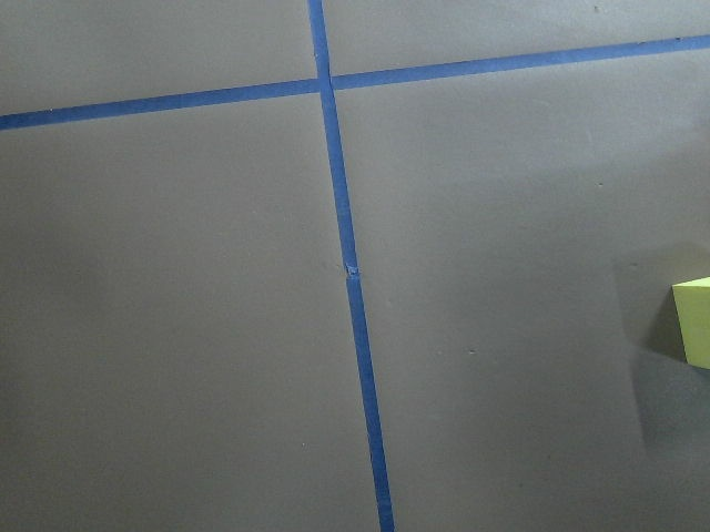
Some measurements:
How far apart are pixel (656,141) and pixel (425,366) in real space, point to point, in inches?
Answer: 9.3 inches
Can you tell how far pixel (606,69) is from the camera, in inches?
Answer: 14.8 inches
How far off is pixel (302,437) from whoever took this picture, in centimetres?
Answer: 35.8 centimetres
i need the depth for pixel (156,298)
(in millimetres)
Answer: 353 millimetres
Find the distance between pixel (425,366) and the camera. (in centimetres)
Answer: 36.4 centimetres
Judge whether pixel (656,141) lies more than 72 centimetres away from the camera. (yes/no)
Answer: no
